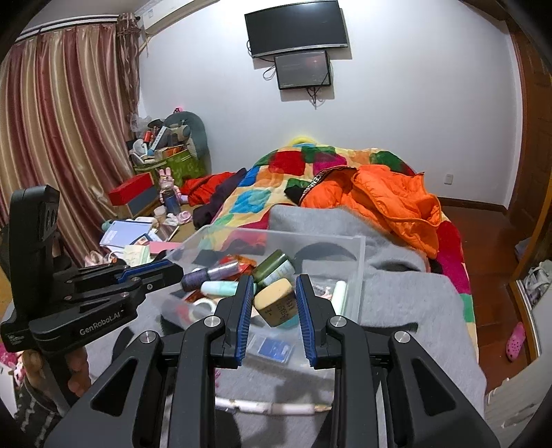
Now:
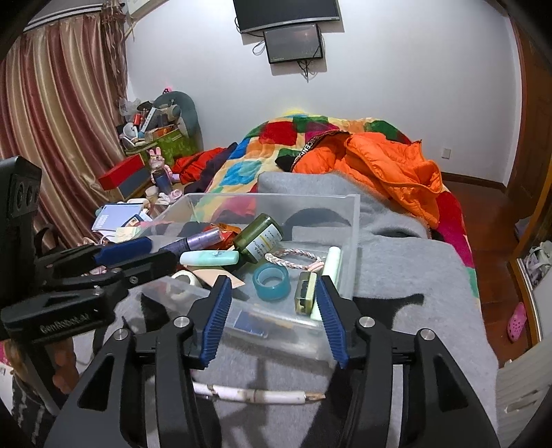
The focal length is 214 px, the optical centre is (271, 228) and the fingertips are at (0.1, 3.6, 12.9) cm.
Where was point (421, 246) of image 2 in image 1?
[417, 279]
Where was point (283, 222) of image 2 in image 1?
[293, 255]
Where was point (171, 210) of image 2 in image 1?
[189, 240]
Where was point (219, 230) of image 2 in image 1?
[237, 263]
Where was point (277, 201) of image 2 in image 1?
[289, 237]
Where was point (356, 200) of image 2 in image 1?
[362, 241]
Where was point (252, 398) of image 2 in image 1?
[269, 410]
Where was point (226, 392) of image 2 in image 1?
[246, 405]
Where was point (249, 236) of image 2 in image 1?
[266, 270]
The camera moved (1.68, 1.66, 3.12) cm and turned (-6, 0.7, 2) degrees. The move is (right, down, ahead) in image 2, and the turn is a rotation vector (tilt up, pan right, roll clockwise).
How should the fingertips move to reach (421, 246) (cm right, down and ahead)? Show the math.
Same point in image 1: (417, 279)
Lens distortion: too large to triangulate
Depth ~ 23.2 cm
Right of the camera ~ 19.9 cm
Down from the camera ~ 2.4 cm
Offset = (right, down, depth) - fingertips = (19.9, 2.4, 23.2) - (0.1, 3.6, 12.9) = (19.8, -1.2, 10.3) cm
Would closing now pinch that exact spot? no
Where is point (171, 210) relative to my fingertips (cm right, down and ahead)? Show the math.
Same point in image 1: (189, 240)
Lens distortion: too large to triangulate
Depth ~ 29.2 cm
Right of the camera ~ -14.9 cm
Down from the camera ~ -2.8 cm
Offset = (right, down, depth) - fingertips = (-14.9, -2.8, 29.2) - (0.1, 3.6, 12.9) = (-15.0, -6.4, 16.3) cm
Would closing now pinch that exact spot? no
